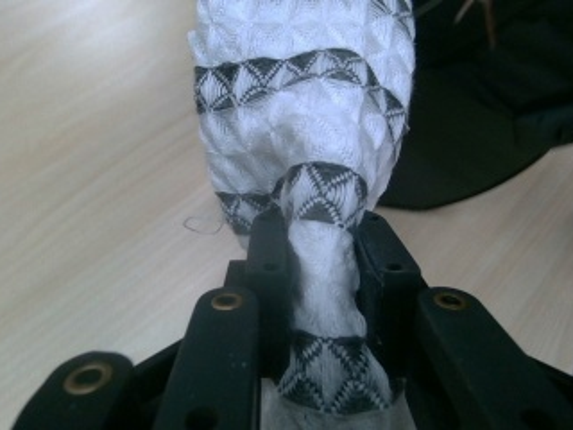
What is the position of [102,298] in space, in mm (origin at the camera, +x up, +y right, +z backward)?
(-50, -111, -232)

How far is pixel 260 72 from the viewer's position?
97mm

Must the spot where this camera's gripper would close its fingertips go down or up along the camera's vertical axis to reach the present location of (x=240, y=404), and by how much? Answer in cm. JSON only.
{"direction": "down", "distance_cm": 1.7}

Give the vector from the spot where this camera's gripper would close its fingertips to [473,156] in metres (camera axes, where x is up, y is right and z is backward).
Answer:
(0.043, 0.105, -0.122)

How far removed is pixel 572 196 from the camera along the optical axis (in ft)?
0.978

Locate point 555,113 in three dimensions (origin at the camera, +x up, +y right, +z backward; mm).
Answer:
(51, 135, -197)

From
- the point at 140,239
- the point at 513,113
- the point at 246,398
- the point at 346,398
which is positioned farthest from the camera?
the point at 140,239

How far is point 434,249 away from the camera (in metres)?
0.268

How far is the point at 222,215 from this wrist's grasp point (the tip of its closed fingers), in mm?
148

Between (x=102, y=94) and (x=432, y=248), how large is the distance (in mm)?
267

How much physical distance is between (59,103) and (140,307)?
0.556 ft

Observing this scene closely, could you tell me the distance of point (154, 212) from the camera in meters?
0.258

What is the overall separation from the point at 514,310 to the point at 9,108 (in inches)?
14.97

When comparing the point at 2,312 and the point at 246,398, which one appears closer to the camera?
the point at 246,398

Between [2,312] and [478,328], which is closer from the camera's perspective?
[478,328]

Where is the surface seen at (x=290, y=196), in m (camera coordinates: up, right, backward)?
(0.004, 0.001, -0.091)

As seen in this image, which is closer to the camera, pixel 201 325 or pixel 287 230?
pixel 201 325

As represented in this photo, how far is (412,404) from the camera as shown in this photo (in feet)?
0.249

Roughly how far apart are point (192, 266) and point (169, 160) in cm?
8.1

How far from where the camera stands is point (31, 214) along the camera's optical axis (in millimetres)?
248

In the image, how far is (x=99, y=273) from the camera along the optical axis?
0.238 meters

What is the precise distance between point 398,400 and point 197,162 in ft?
0.748

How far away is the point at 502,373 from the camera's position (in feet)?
0.178

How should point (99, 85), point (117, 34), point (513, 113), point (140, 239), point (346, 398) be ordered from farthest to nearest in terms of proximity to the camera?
point (117, 34), point (99, 85), point (140, 239), point (513, 113), point (346, 398)

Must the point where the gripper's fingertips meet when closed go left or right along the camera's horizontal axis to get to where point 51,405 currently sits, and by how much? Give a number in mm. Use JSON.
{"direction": "left", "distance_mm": 38}

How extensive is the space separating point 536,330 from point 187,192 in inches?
9.71

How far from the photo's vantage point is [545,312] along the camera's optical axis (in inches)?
10.15
